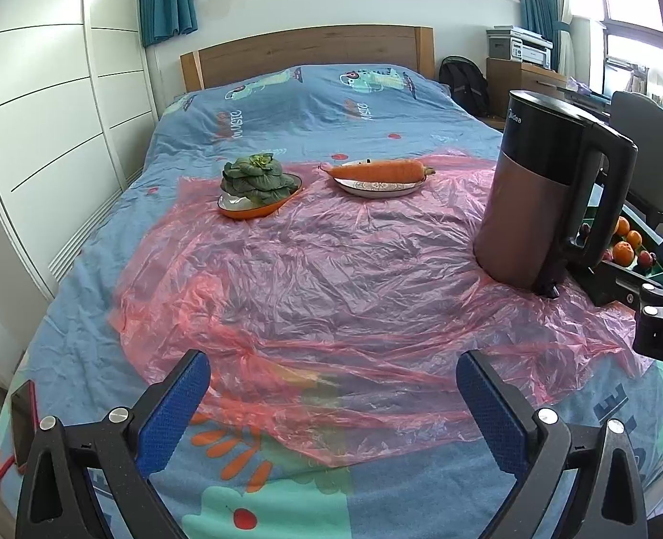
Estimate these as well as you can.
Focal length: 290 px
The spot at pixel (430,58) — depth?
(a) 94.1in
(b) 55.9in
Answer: (b) 55.9in
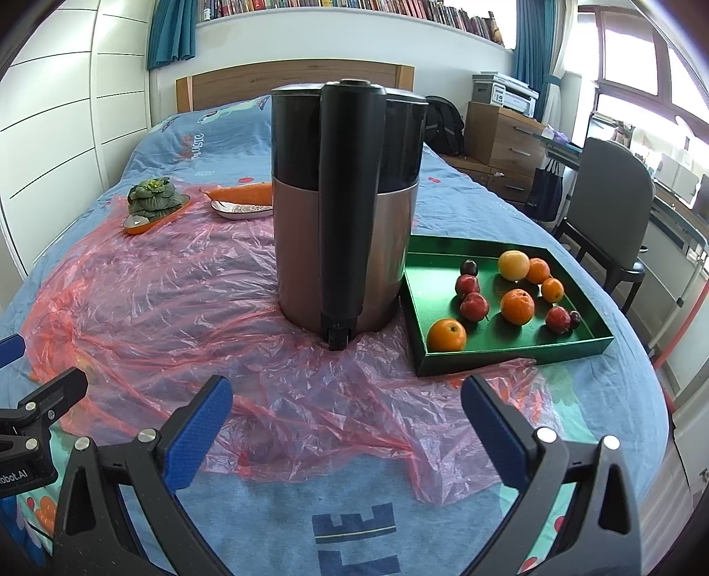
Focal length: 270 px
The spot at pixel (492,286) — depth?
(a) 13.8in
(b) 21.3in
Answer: (a) 13.8in
